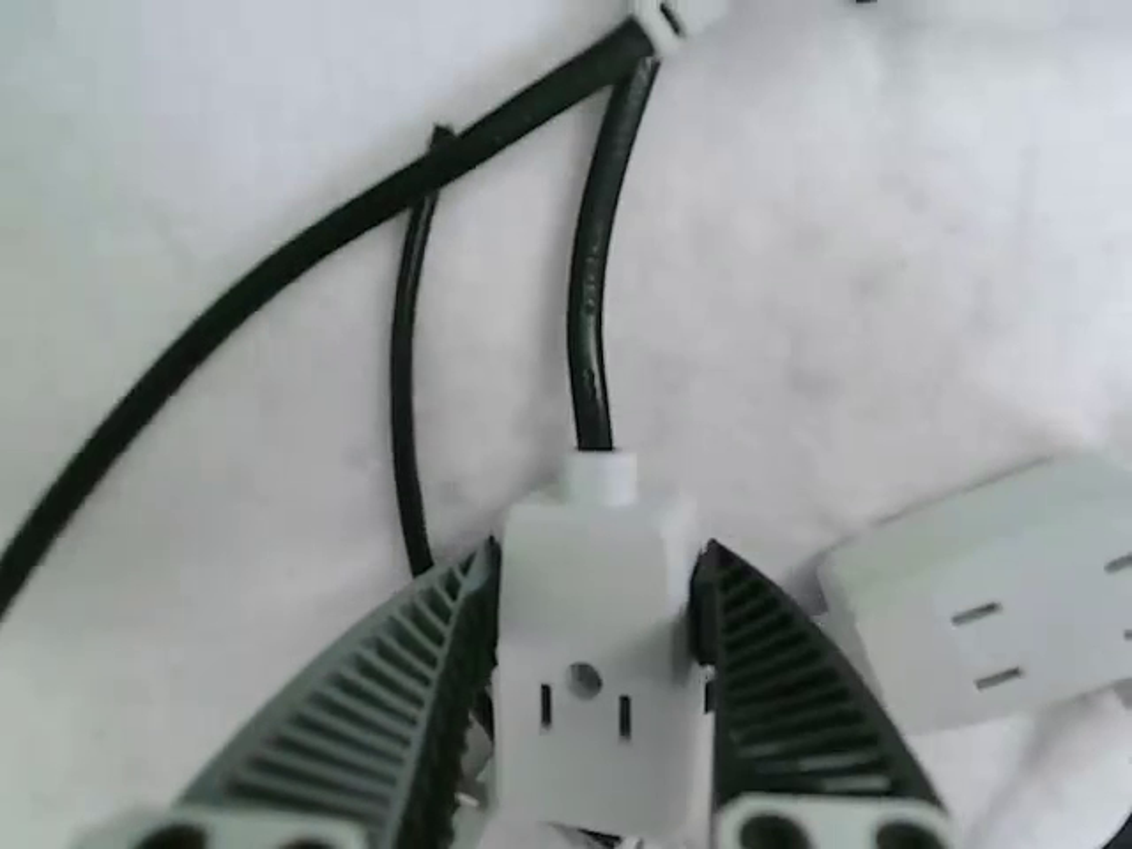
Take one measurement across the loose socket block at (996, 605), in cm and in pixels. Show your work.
Real span: about 3.7 cm
Endpoints: (958, 494), (1033, 710)
Span in pixels = sqrt((1033 - 958)^2 + (710 - 494)^2) = 229 px
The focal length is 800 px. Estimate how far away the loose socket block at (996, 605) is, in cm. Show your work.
Depth = focal length * real span / span in pixels = 800 * 3.7 / 229 = 12.9 cm
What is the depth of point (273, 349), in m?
0.15
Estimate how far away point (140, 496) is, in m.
0.16
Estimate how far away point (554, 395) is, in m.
0.15
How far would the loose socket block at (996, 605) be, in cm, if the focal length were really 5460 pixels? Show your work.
Depth = focal length * real span / span in pixels = 5460 * 3.7 / 229 = 88.2 cm
